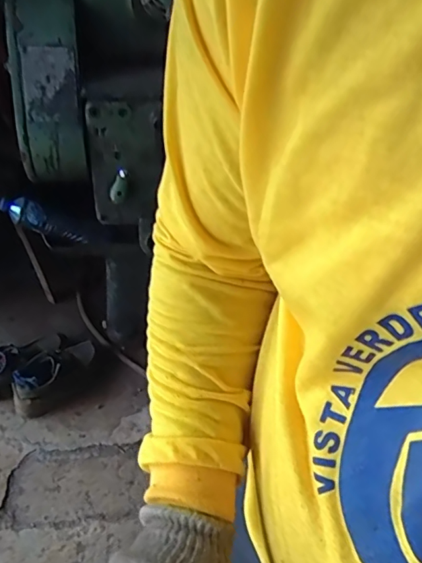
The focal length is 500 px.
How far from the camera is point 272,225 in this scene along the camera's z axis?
24.5 cm

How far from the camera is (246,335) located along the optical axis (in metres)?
0.359

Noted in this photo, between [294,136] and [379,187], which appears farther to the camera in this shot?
[294,136]

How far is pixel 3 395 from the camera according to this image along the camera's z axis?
1.329m

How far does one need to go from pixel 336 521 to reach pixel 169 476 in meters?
0.117

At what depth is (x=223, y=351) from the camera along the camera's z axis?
1.136 ft

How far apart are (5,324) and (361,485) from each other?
1.453m

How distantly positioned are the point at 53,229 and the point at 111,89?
411 millimetres

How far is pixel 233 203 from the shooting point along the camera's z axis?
0.980 ft

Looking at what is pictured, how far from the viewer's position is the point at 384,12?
176mm

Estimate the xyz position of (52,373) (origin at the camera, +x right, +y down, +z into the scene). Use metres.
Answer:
(-0.419, 0.244, 1.305)

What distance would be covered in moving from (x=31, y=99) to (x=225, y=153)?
84.6 centimetres

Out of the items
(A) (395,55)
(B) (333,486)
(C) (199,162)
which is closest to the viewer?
(A) (395,55)

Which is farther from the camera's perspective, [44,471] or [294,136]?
[44,471]

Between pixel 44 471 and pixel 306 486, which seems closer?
pixel 306 486

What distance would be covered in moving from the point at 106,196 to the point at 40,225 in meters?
0.240

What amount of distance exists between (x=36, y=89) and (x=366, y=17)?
3.054ft

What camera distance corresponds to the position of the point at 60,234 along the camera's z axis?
1.262 m

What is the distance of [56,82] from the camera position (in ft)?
3.233

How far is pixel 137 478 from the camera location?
1.220m

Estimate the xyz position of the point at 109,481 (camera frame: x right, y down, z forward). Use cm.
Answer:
(-25.4, 49.8, 121.2)

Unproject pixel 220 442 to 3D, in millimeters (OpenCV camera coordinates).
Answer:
(6, 109, 331)

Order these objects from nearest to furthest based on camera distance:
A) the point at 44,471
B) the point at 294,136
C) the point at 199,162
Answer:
the point at 294,136 < the point at 199,162 < the point at 44,471
